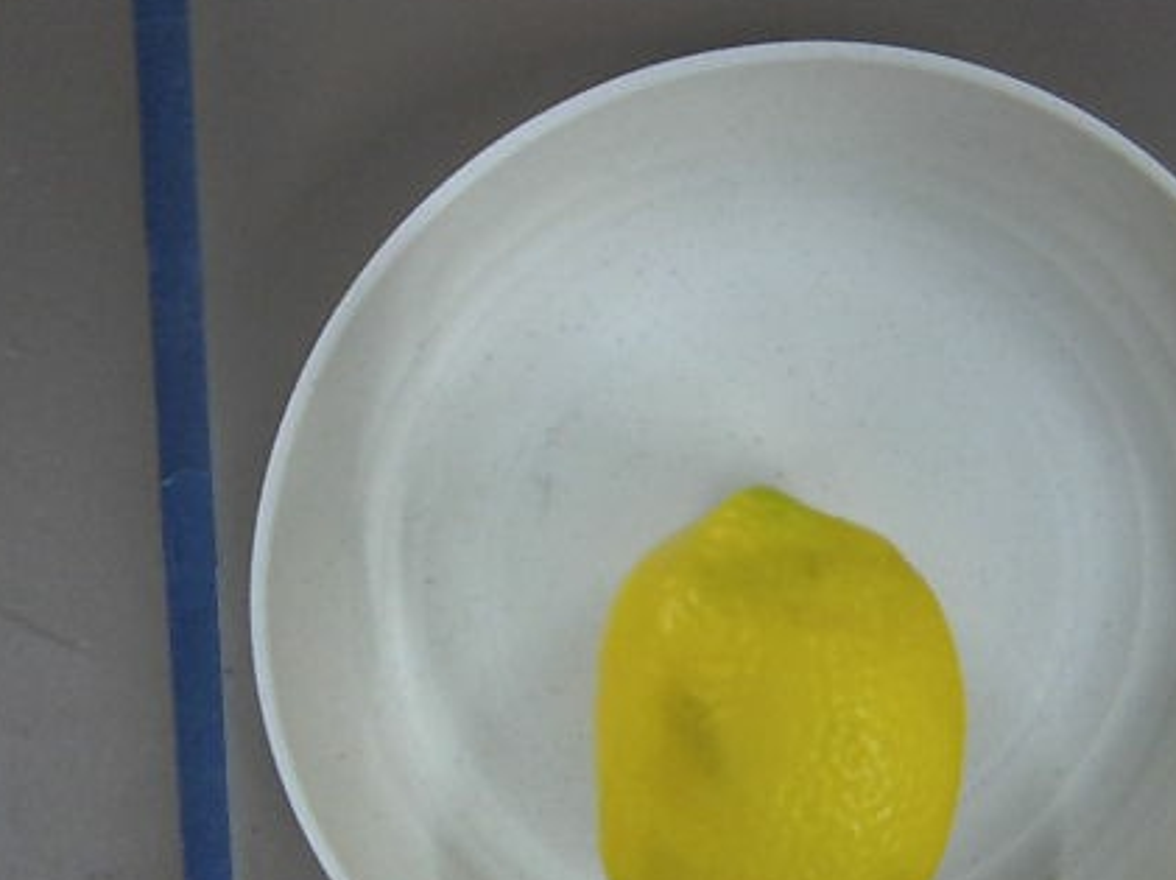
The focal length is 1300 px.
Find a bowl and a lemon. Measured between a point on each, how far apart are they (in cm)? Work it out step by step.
Bowl: pixel (870, 280), depth ≈ 24.7 cm
Lemon: pixel (777, 705), depth ≈ 20.3 cm
Difference across the image ≈ 7.8 cm
Depth difference = 24.7 - 20.3 = 4.4 cm
Straight-line distance = √(difference across the image² + depth difference²) = √(7.8² + 4.4²) = 9.0 cm
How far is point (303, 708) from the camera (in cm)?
23.7
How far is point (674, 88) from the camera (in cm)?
21.9
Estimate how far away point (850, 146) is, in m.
0.23
